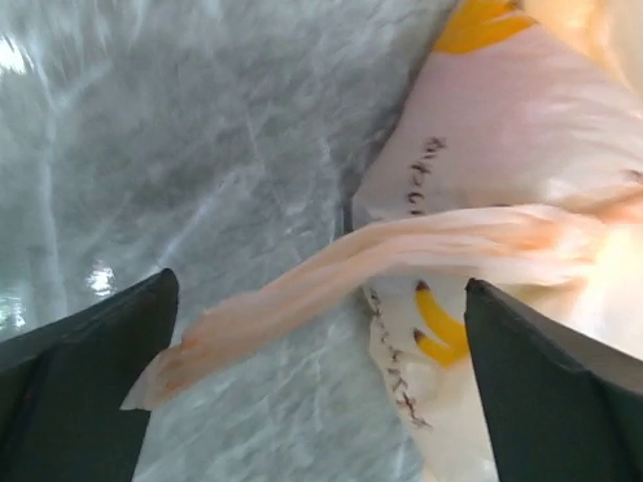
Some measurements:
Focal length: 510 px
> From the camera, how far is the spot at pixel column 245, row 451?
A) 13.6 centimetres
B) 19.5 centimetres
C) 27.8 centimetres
C)
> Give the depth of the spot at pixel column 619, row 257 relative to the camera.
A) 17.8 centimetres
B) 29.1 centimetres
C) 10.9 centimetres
A)
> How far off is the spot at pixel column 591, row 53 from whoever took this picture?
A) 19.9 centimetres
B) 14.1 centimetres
A)
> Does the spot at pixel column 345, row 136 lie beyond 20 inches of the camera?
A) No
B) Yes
A)
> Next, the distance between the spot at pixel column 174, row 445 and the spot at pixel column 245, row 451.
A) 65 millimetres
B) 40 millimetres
B)
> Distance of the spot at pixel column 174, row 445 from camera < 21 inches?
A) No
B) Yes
B)
